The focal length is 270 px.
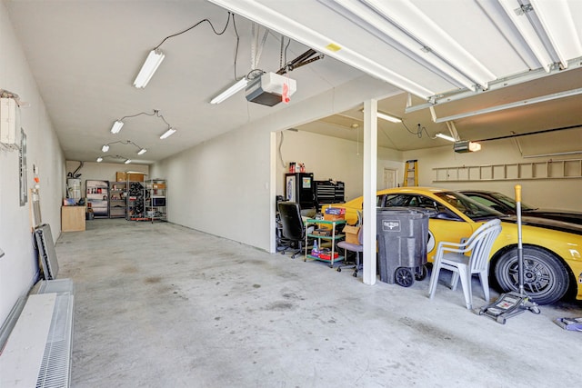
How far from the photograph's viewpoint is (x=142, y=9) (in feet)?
8.09

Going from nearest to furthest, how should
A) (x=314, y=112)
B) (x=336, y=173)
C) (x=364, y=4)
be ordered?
(x=364, y=4)
(x=314, y=112)
(x=336, y=173)

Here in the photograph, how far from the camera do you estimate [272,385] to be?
68.0 inches

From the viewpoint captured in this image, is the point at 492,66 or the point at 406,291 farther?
the point at 406,291

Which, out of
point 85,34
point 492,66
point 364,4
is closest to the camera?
point 364,4

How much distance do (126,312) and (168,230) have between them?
683 cm

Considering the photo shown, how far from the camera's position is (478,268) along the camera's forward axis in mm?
2953

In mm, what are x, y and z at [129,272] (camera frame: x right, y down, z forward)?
(-2520, 1221, 4277)

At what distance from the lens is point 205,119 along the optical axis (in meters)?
6.07

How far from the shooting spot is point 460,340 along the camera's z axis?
226 cm

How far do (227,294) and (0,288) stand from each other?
1.95 m

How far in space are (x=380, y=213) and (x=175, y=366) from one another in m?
2.77

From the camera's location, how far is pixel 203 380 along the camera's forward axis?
1.78m

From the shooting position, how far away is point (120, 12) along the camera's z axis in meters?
2.50

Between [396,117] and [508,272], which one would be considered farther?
[396,117]

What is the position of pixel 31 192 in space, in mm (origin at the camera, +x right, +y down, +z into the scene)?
(-3402, -24, 3590)

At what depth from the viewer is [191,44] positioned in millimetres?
3057

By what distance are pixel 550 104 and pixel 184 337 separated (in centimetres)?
661

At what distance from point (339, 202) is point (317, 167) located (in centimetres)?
110

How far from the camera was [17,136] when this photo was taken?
230 centimetres

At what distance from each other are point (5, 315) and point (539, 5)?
171 inches

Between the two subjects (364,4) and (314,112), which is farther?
(314,112)

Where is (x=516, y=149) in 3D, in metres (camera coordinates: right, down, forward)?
(6.16, -1.22, 7.50)
